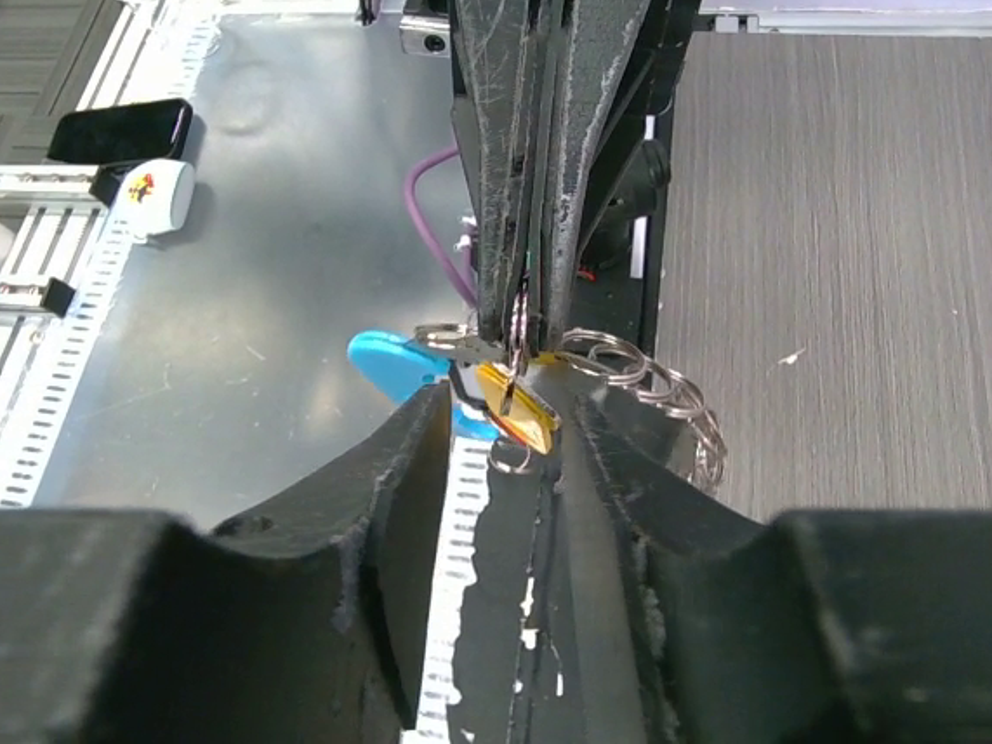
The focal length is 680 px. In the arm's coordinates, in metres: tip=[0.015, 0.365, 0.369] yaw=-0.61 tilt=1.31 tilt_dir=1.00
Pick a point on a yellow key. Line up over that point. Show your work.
Yellow key: pixel (522, 414)
Going straight down, the gripper lands at: (512, 430)
Gap right in the image ≈ 0.003 m
Gap up in the image ≈ 0.005 m
Image right, in the arm's axes = (cos(yaw), sin(yaw)) = (cos(-0.61), sin(-0.61)) = (0.820, -0.573)
Image up, in the arm's axes = (-sin(yaw), cos(yaw)) = (0.573, 0.820)
Move = gap right · image right + gap up · image up = 0.003 · (0.820, -0.573) + 0.005 · (0.573, 0.820) = (0.005, 0.002) m
New position = tip + move = (0.015, 0.365) + (0.005, 0.002) = (0.020, 0.367) m
Distance to move = √(0.005² + 0.002²) = 0.005 m
Lined up before the move (within 0.02 m)? 0.005 < 0.02, so yes
